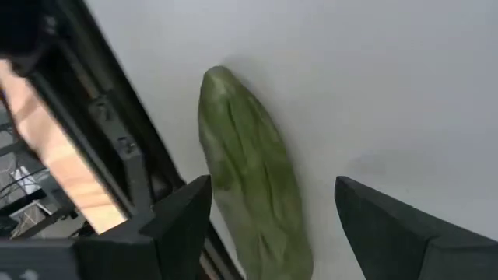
> To line up the gripper with the dark frame rail at (117, 140), which way, left or right, should the gripper be moved in the camera's view?
(A) left
(B) right
A
> Looking from the camera, where would a wedge on the cucumber at (249, 179) stop it from drifting sideways into the dark frame rail at (117, 140), right or left?
(A) left
(B) right
A
